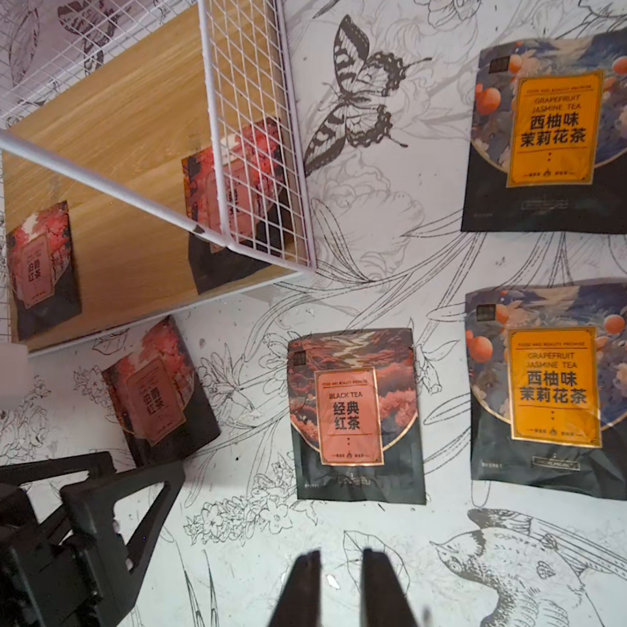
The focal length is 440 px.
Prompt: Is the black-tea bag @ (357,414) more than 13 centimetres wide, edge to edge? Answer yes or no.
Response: no

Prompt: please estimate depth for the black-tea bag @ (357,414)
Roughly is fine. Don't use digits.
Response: twenty-five centimetres

